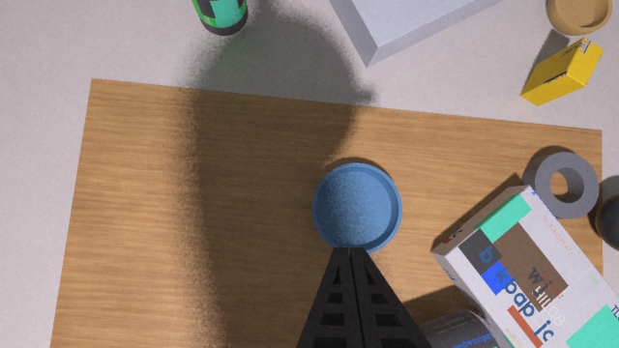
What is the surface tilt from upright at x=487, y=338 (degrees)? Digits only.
45
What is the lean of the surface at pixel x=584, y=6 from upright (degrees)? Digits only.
90
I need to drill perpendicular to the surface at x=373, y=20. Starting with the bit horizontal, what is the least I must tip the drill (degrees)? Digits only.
90
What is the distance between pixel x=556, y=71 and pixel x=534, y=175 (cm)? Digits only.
9.1
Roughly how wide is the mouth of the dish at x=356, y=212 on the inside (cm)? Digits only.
7.2
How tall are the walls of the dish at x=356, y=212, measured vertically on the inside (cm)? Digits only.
1.2
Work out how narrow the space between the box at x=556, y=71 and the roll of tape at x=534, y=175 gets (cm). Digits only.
4.8
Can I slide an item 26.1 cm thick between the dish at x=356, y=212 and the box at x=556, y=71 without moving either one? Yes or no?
No
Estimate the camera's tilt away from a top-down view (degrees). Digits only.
7
